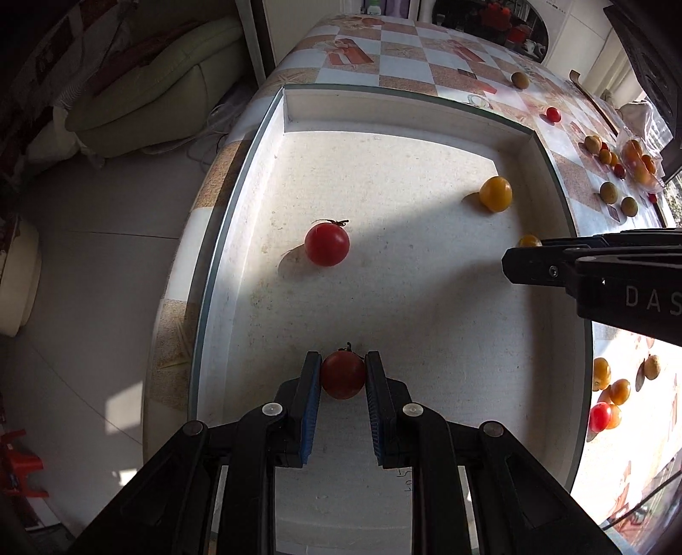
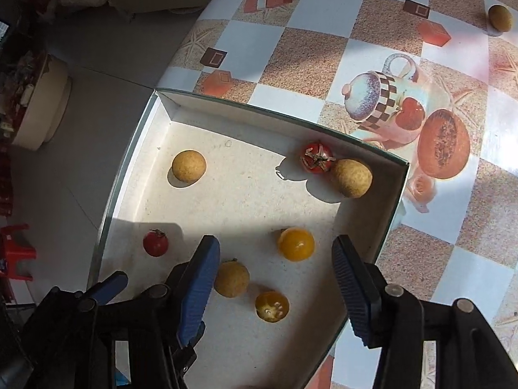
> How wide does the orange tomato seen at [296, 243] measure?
~0.024 m
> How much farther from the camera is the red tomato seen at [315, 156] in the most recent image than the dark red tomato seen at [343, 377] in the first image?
0.055 m
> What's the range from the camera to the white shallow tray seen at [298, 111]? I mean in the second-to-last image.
~0.173 m
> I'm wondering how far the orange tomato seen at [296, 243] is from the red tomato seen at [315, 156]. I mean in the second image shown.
~0.057 m
